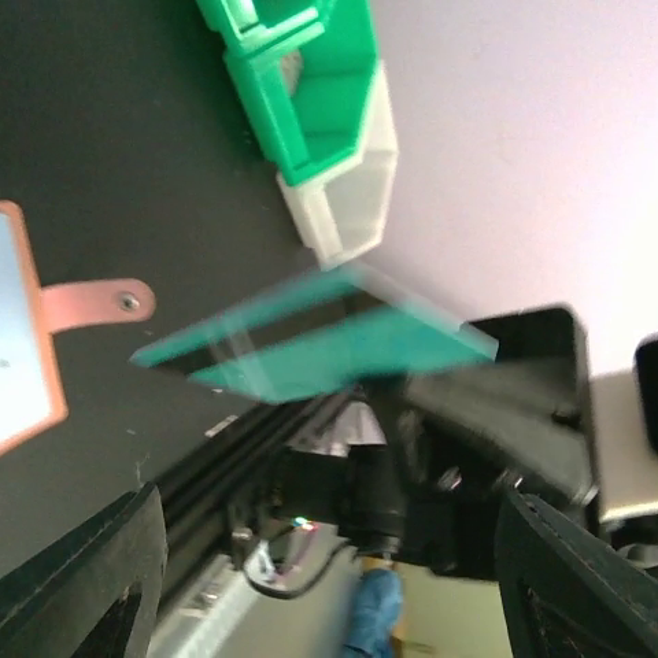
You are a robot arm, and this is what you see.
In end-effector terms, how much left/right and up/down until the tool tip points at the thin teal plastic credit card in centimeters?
right: 0.1 and up: 2.1
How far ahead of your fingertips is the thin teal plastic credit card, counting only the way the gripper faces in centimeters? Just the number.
3.4
